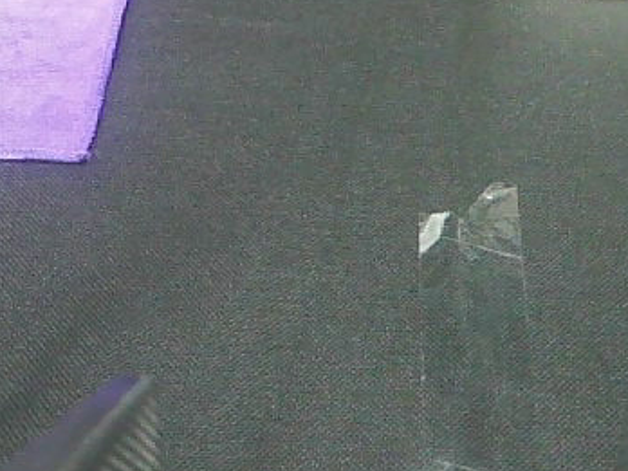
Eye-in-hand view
Input: What is the depth value of the point at (464,24) in cm?
Output: 44.7 cm
Input: In this picture, how far from the camera is the point at (563,277) in cm?
Output: 37.0 cm
Input: Is the point at (35,201) in excess of 20 cm from the lens?
Output: yes
Input: Which has the larger distance to the camera, the point at (305,428) or the point at (170,27)?
Output: the point at (170,27)
Input: What's the distance to the point at (572,161) from the camera position in cm?
Output: 40.0 cm
Input: How far does the camera sit from the point at (53,414) in cm?
Output: 35.1 cm
Input: how far is it the point at (35,201) to the point at (170,27)
Use cm.
Output: 11.3 cm
Input: How far apart, point to point, are the point at (305,428) and the point at (572,161) in cm?
Output: 17.0 cm
